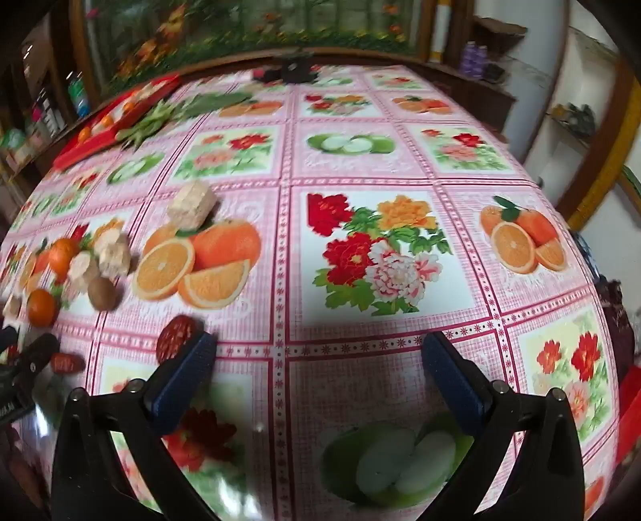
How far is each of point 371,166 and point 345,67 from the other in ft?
1.360

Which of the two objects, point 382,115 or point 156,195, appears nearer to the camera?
point 156,195

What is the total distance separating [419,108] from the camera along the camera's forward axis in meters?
0.266

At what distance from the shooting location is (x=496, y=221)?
149 mm

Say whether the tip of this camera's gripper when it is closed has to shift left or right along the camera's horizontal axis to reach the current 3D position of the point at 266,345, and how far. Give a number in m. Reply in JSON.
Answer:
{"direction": "left", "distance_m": 0.025}

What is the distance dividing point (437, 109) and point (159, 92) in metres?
0.489

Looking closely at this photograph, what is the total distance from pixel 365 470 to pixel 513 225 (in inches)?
7.47

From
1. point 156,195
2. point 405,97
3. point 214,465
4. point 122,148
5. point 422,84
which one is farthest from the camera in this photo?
point 422,84

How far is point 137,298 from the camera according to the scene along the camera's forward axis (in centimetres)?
12.0

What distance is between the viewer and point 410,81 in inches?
13.44

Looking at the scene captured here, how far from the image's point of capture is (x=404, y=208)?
160 millimetres

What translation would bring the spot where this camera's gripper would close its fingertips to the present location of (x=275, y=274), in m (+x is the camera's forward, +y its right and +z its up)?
(0.002, -0.023, 0.031)

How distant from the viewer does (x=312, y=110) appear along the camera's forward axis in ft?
0.848

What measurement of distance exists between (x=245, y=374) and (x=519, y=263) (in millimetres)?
180

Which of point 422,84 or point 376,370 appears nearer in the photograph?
point 376,370

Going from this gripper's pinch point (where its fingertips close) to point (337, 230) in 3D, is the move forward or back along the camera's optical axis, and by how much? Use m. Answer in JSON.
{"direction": "forward", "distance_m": 0.020}

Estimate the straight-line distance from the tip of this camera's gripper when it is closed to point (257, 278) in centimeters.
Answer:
4.4

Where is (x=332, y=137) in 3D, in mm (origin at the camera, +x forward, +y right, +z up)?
(217, 15, 124)

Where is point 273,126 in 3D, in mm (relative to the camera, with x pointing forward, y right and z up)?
(233, -47, 148)

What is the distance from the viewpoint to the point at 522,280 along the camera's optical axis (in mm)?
121

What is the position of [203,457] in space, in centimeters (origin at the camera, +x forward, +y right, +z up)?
(7.7, -5.1, -8.7)

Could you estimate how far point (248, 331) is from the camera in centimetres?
11.4

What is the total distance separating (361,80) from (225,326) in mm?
438

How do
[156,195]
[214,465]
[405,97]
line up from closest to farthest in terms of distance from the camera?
[214,465] < [156,195] < [405,97]

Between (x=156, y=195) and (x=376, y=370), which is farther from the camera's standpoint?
(x=156, y=195)

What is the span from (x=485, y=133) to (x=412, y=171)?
16.7cm

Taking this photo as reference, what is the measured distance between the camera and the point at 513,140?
3.041 feet
